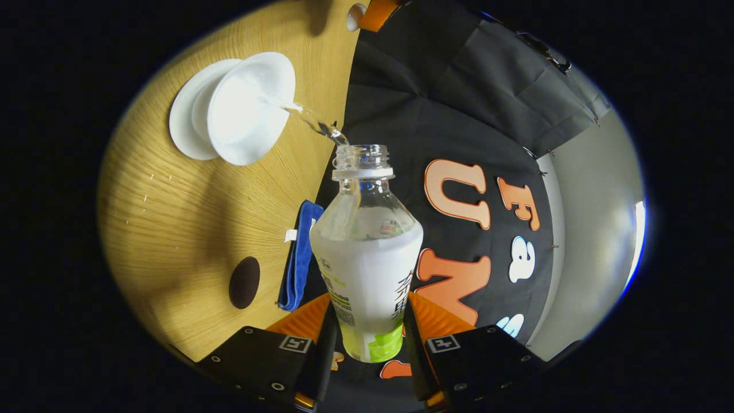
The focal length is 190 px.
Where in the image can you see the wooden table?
(172,229)

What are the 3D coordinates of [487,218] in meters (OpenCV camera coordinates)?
(0.472, 0.033, 0.628)

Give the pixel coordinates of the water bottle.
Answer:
(367, 246)

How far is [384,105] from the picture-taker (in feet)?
2.014

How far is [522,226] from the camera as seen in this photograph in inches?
26.57

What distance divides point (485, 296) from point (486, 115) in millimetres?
917

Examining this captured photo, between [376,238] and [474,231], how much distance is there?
655 mm

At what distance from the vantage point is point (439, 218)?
58.9 cm

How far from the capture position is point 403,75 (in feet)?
1.817

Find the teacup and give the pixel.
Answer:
(248, 108)

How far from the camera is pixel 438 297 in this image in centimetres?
50.6

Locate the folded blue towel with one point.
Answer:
(298, 255)

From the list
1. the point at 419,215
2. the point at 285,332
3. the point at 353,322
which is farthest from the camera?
the point at 419,215

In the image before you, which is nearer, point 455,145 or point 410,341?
point 410,341

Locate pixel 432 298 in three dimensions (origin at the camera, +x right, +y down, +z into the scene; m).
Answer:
(0.200, 0.313, 0.504)

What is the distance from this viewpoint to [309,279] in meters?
0.519

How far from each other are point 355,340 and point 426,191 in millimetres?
578

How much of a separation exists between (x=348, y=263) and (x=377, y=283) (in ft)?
0.059

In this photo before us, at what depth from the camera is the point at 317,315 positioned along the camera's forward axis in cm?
9.8

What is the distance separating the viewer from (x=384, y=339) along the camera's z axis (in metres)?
0.105

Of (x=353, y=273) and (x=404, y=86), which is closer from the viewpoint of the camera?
(x=353, y=273)

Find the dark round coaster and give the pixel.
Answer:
[244,282]
